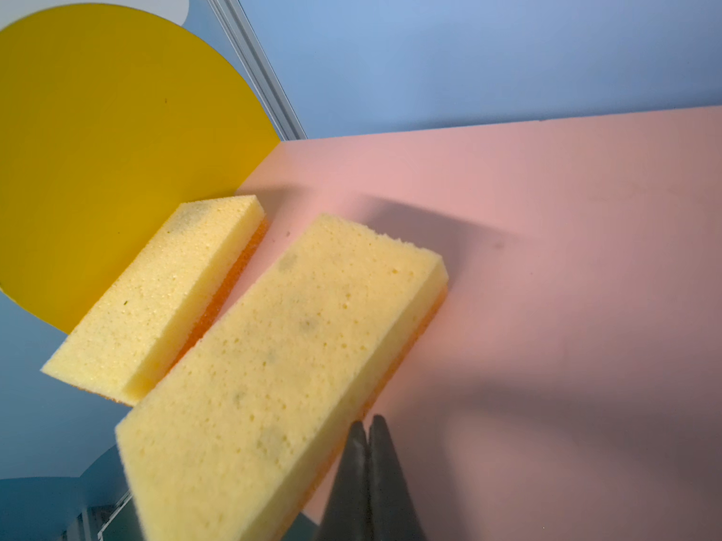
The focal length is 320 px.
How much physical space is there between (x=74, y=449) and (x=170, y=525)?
710 millimetres

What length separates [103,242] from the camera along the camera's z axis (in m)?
0.19

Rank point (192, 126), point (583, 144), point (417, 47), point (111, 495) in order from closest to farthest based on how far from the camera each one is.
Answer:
point (583, 144)
point (192, 126)
point (417, 47)
point (111, 495)

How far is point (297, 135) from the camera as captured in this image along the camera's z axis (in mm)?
637

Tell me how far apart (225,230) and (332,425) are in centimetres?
12.4

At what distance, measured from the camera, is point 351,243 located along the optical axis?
0.13m

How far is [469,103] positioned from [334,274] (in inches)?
12.89

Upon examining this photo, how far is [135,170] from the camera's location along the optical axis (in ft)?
0.64

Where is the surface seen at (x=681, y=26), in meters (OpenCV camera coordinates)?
(0.229, -0.163, 0.218)

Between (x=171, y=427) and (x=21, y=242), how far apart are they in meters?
0.13

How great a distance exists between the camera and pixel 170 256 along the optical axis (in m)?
0.18

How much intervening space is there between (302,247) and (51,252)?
143 mm

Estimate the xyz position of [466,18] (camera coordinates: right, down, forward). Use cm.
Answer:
(10.3, -23.2, 30.2)

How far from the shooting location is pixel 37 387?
1.702 feet

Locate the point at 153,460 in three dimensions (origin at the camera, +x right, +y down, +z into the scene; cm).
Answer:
(-6.8, 5.8, 10.8)

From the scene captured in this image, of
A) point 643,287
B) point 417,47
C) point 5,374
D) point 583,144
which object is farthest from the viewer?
point 5,374

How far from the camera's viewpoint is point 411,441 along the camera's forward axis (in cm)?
10.7

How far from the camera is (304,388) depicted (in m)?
0.11

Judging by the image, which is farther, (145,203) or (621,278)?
(145,203)

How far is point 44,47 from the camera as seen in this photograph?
15.5 centimetres

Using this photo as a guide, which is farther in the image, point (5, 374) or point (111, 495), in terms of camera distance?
point (111, 495)

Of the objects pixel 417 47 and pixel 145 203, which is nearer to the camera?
pixel 145 203

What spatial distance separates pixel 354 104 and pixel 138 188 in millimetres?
373
